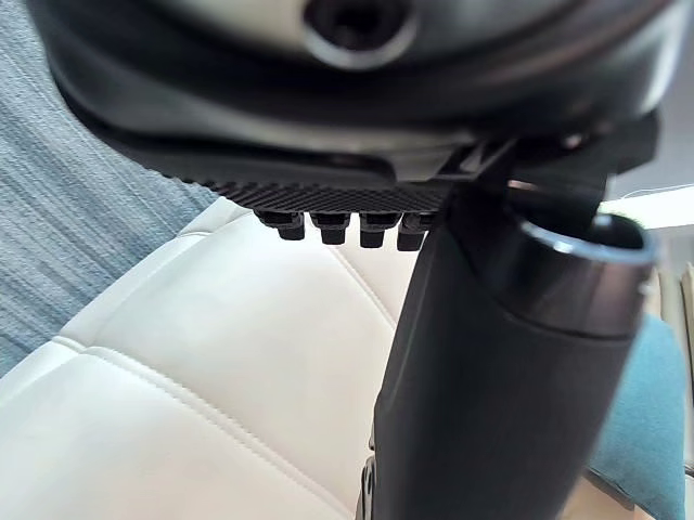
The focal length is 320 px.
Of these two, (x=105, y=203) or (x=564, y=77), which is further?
(x=105, y=203)

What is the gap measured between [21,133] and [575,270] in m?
0.68

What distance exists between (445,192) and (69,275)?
0.62m

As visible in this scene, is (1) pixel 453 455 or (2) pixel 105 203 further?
(2) pixel 105 203

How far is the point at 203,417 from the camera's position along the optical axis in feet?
0.82

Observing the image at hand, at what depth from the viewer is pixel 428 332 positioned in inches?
2.57

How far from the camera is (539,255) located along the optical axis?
50mm

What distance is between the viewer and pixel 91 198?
509 mm

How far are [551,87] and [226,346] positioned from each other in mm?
275

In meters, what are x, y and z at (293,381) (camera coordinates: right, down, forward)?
(-0.067, 0.104, 0.320)

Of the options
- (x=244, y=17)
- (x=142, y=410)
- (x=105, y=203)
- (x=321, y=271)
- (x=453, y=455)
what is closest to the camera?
(x=244, y=17)

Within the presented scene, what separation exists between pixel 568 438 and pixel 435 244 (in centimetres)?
4.4

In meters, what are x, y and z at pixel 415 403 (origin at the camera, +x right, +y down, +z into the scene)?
(0.012, 0.027, 0.069)

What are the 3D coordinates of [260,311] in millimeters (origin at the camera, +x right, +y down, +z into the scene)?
(-92, 31, 294)

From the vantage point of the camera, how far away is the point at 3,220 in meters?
0.43

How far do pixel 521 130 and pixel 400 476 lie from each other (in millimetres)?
75

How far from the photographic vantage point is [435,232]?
65 millimetres

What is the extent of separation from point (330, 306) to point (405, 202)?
29.9 centimetres

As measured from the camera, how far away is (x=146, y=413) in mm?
222

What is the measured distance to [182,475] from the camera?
0.775 ft

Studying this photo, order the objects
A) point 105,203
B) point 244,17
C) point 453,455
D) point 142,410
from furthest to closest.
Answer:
1. point 105,203
2. point 142,410
3. point 453,455
4. point 244,17

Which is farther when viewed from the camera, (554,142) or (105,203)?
(105,203)

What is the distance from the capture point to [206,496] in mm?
249
